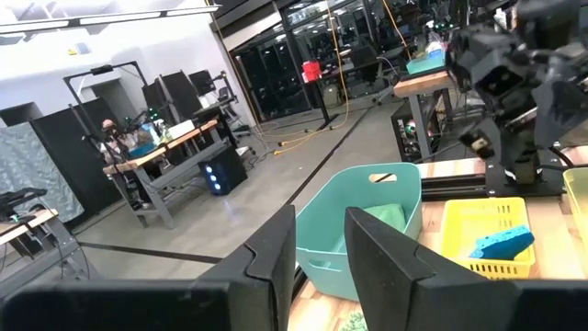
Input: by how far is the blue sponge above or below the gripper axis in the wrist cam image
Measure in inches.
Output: down by 7.5 inches
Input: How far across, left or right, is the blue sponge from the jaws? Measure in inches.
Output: right by 10.8 inches
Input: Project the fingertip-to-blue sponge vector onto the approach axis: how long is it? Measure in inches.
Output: 10.1 inches
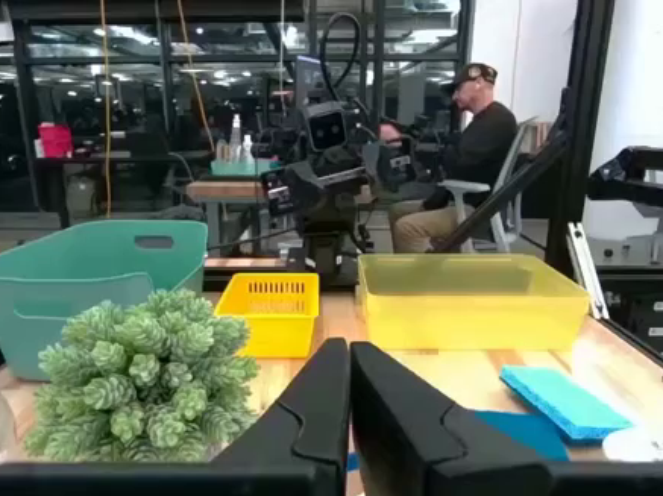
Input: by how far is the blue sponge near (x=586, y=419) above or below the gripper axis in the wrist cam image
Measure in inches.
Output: down by 7.7 inches
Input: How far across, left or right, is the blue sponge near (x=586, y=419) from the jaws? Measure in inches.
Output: right by 8.7 inches
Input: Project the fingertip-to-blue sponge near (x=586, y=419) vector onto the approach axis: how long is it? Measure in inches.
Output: 9.7 inches
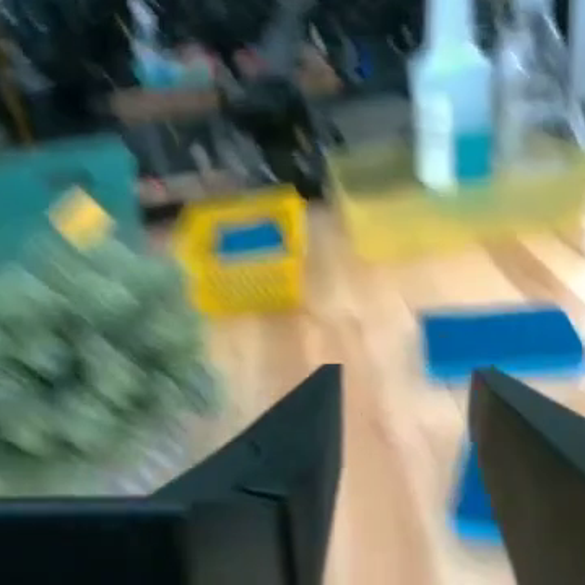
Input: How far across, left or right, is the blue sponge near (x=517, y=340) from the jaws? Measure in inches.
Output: right by 3.7 inches
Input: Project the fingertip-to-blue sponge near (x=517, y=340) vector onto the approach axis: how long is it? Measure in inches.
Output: 9.3 inches
